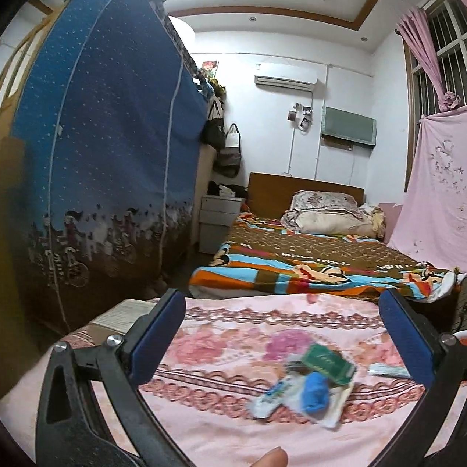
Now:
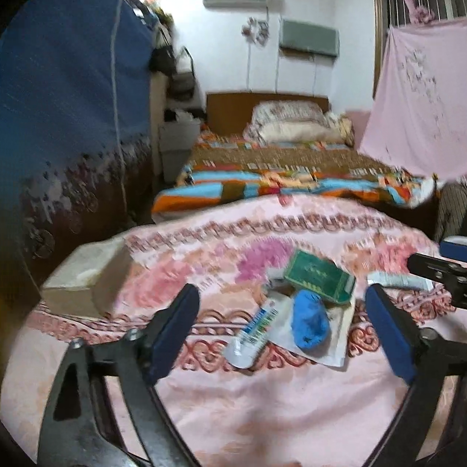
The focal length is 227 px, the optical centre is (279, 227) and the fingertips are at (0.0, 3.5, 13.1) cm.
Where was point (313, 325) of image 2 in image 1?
[317, 396]
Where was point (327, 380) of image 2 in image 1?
[321, 435]
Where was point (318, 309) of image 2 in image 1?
[323, 386]
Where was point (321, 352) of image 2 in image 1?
[320, 417]
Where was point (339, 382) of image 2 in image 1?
[330, 437]
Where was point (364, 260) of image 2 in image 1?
[370, 353]
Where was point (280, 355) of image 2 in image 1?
[288, 414]
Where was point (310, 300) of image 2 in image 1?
[319, 379]
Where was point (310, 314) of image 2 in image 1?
[316, 389]
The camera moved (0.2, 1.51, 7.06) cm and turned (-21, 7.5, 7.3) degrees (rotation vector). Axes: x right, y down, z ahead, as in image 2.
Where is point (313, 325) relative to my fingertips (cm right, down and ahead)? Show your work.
Same point in image 1: (317, 396)
Lens distortion: too large to triangulate
Estimated depth ≈ 15.4 cm
Right of the camera ≈ 2.5 cm
Down from the camera ≈ 7.2 cm
Offset = (right, down, depth) - fingertips = (2.5, 7.2, 15.4) - (0.0, 3.5, 13.1) = (2.5, 3.7, 2.3) cm
Between the fingers? no
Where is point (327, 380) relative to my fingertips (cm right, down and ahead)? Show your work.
Same point in image 1: (321, 435)
Lens distortion: too large to triangulate
Estimated depth ≈ 13.1 cm
Right of the camera ≈ 3.4 cm
Down from the camera ≈ 10.8 cm
Offset = (right, down, depth) - fingertips = (3.4, 10.8, 13.1) - (0.0, 3.5, 13.1) = (3.4, 7.3, 0.0) cm
Between the fingers? no
